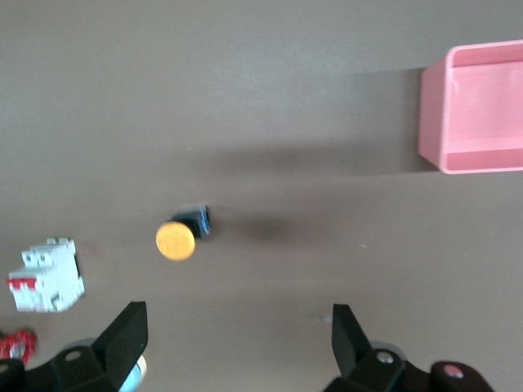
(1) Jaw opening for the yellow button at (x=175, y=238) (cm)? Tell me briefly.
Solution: The yellow button at (x=175, y=238) has a width of 3.8 cm.
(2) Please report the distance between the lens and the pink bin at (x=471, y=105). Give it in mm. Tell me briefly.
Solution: The distance between the lens and the pink bin at (x=471, y=105) is 336 mm.
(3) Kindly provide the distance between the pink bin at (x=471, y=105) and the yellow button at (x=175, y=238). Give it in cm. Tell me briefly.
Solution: Straight-line distance, the pink bin at (x=471, y=105) to the yellow button at (x=175, y=238): 34.0 cm.
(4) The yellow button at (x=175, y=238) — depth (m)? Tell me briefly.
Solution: The estimated depth of the yellow button at (x=175, y=238) from the camera is 0.311 m.
